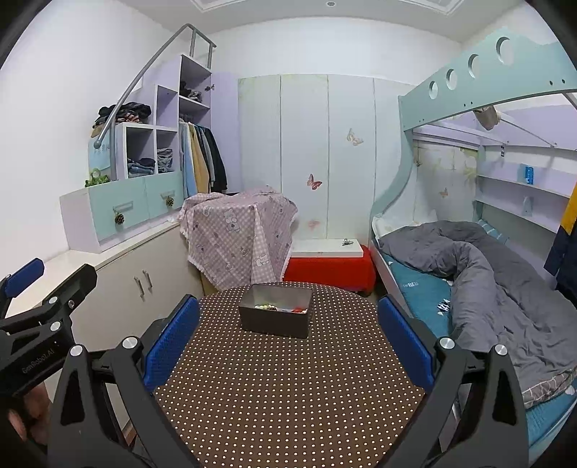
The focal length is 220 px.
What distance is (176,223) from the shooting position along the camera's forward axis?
116.4 cm

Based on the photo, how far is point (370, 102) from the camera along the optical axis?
5.001 feet

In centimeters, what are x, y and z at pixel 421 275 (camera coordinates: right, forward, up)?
(77.9, 111.7, -23.7)

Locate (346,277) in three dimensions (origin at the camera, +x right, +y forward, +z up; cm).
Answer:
(44.3, 163.5, -32.0)

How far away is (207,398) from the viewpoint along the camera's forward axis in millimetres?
270

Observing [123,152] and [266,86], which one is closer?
[123,152]

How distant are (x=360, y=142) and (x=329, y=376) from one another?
5.732 ft

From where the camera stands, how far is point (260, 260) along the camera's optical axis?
1176 millimetres

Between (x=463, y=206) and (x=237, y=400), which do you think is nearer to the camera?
(x=237, y=400)

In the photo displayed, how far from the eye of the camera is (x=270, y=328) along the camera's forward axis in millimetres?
425

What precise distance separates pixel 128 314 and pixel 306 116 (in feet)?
5.929

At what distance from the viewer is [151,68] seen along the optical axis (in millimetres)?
1086

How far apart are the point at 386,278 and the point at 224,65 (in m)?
2.210

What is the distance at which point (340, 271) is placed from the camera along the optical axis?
162.4cm

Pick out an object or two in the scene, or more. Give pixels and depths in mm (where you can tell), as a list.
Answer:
- grey duvet [487,274]
- white cabinet counter [119,248]: 776 mm
- dark rectangular box [276,315]: 410 mm
- white lid [324,248]: 1718 mm
- brown dotted cloth [289,389]: 300 mm

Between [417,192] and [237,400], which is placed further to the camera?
[417,192]

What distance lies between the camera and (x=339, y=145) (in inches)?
66.27

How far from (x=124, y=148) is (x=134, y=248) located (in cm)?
49.3
